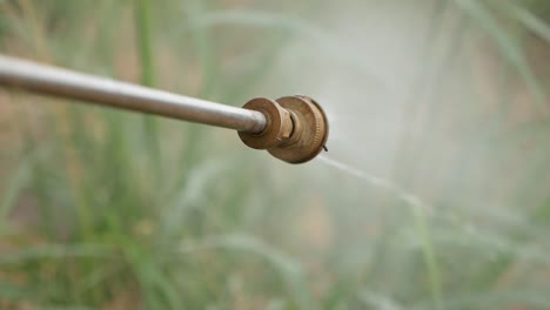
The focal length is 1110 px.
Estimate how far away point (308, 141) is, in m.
0.415
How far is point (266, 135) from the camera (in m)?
0.397
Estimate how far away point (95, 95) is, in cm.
32.4
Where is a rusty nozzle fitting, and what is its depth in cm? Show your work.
Location: (289, 128)
Edges: (239, 132), (327, 134)
Span in pixels = sqrt((327 - 239)**2 + (134 - 132)**2) = 88 px
True span ~ 3.3 cm
Depth = focal length * true span / span in pixels = 1110 * 3.3 / 88 = 41.6 cm
